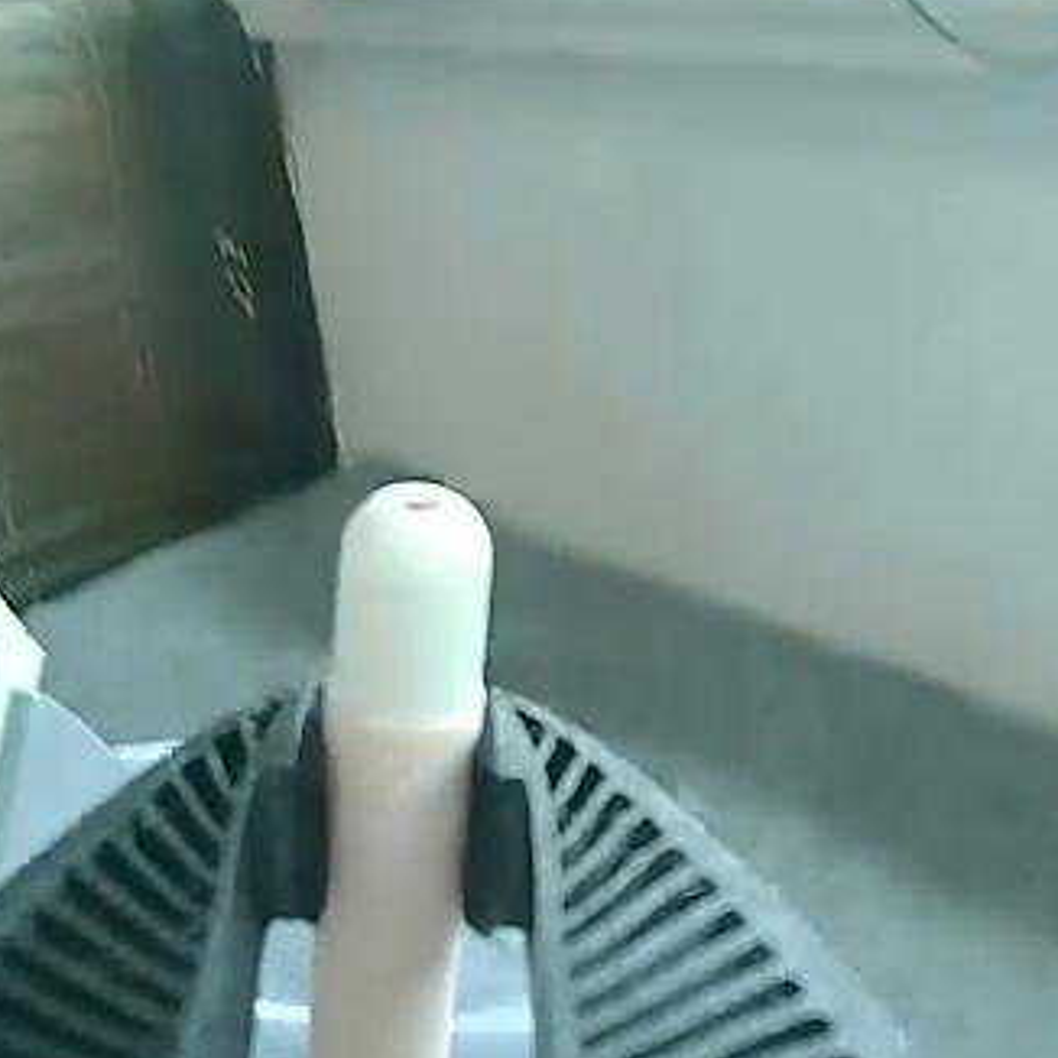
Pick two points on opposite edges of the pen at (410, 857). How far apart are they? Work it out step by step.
Real span ≈ 1.1 cm
Endpoints: (330, 850), (462, 863)
Span in the image = √((462 − 330)² + (863 − 850)²) = 133 px
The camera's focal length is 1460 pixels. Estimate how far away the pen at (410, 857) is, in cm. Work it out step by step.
Depth = focal length × real span / span in the image = 1460 × 1.1 / 133 = 12.1 cm
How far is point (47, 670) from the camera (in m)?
0.690
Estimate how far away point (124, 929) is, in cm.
9.5
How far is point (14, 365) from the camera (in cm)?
75.1
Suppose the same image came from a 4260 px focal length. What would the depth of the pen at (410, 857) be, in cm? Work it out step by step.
Depth = focal length × real span / span in the image = 4260 × 1.1 / 133 = 35.2 cm
